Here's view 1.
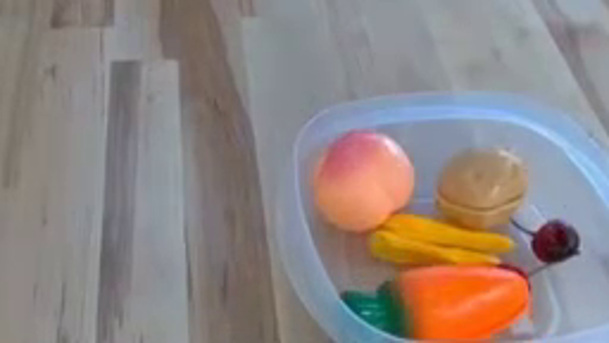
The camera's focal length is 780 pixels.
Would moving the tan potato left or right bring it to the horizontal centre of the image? left
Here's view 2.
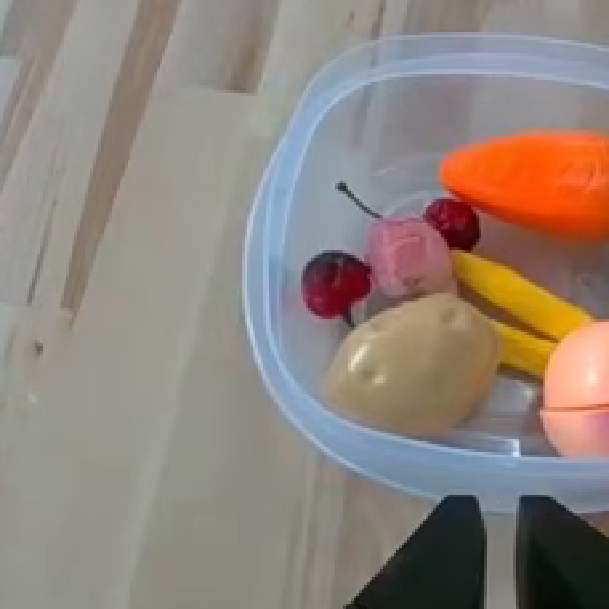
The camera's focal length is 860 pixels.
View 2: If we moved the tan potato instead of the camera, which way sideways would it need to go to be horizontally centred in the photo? left
